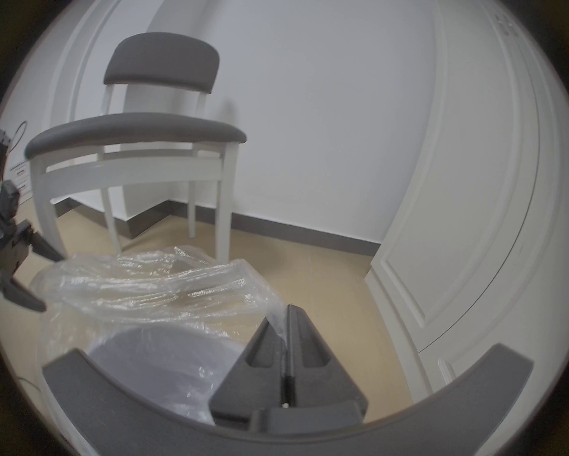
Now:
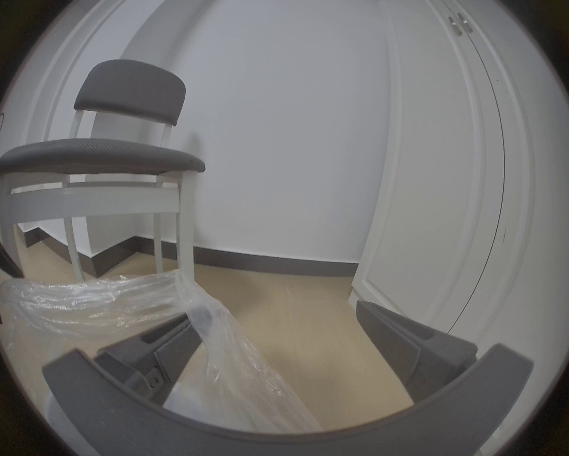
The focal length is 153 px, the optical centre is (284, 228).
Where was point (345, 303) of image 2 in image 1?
[361, 280]
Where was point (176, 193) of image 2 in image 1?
[219, 162]
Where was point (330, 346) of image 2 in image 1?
[341, 317]
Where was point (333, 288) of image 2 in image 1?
[353, 264]
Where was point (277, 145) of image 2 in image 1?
[313, 116]
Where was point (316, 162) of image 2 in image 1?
[352, 137]
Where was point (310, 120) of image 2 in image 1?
[349, 93]
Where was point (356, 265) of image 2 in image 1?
[377, 246]
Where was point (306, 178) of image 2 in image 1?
[340, 153]
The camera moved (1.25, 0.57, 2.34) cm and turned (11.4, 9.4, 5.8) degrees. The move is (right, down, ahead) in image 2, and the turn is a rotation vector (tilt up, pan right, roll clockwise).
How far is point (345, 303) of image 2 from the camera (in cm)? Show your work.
Same point in image 1: (361, 280)
Lens distortion: too large to triangulate
Depth by eye ≈ 59.5 cm
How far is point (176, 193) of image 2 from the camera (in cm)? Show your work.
Same point in image 1: (219, 162)
Lens distortion: too large to triangulate
Depth by eye ≈ 21.0 cm
